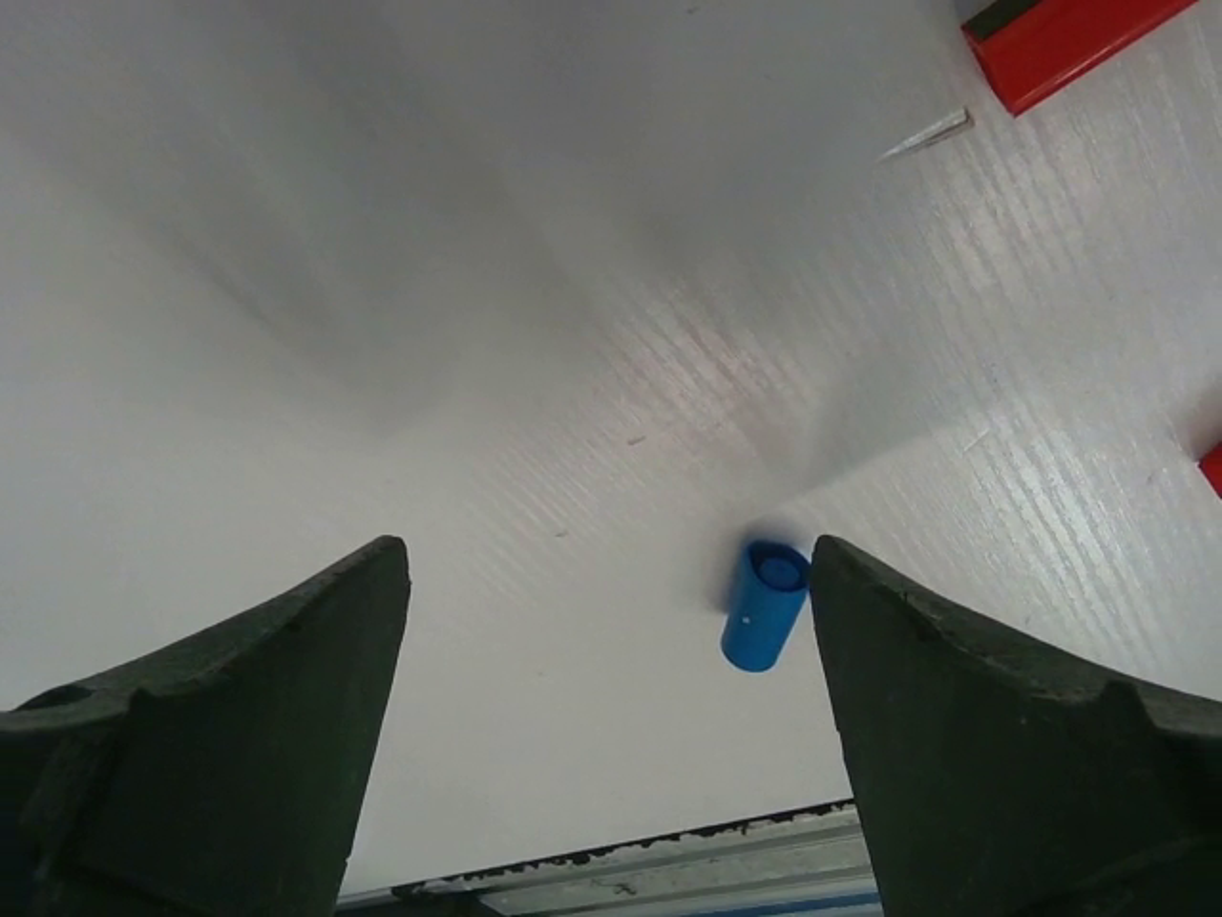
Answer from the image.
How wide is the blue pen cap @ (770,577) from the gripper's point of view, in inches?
My estimate is 0.6 in.
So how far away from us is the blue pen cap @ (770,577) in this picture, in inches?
Roughly 6.8 in.
